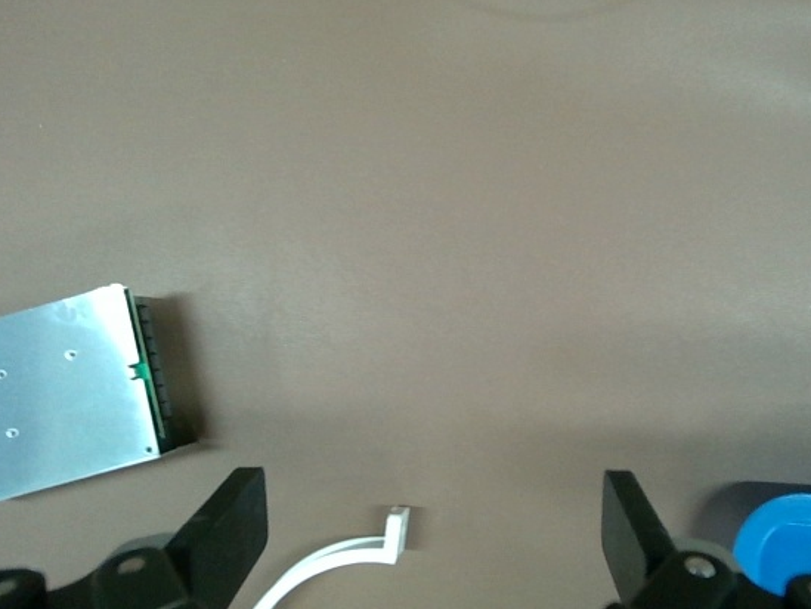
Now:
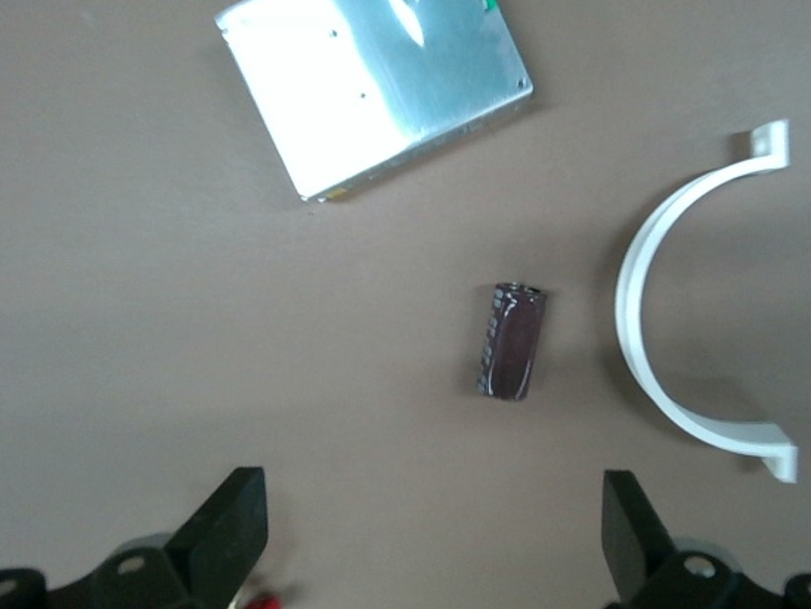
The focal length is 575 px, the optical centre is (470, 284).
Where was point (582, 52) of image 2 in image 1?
[252, 404]
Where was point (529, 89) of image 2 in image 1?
[158, 453]
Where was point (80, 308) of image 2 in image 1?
out of view
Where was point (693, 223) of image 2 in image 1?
[330, 583]
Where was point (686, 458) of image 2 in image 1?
out of view
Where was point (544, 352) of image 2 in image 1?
out of view
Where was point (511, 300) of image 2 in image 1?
out of view
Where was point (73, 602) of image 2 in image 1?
on the gripper
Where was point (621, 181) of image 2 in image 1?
[269, 528]
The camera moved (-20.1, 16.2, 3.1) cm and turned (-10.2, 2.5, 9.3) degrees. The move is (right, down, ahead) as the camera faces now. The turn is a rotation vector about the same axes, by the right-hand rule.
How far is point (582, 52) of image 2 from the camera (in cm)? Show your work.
Match in image 1: (252, 404)
Lens distortion: small
With the camera's turn undone = (252, 404) rotated by (10.2, -2.5, -9.3) degrees = (243, 337)
Parallax in x = 243 - 582 = -339 px
Pixels from centre = 243 - 470 = -227 px
Depth = (focal length × move right - pixels from centre × move ahead) / parallax = (575 × (-20.1) - (-227) × 3.1) / (-339) = (-11557.5 - (-703.7)) / (-339) = -10853.8 / (-339) = 32.0 cm
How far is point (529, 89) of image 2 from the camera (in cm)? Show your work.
Match in image 1: (158, 453)
Lens distortion: small
With the camera's turn undone = (158, 453) rotated by (10.2, -2.5, -9.3) degrees = (162, 398)
Parallax in x = 162 - 529 = -367 px
Pixels from centre = 162 - 470 = -308 px
Depth = (focal length × move right - pixels from centre × move ahead) / parallax = (575 × (-20.1) - (-308) × 3.1) / (-367) = (-11557.5 - (-954.8)) / (-367) = -10602.7 / (-367) = 28.9 cm
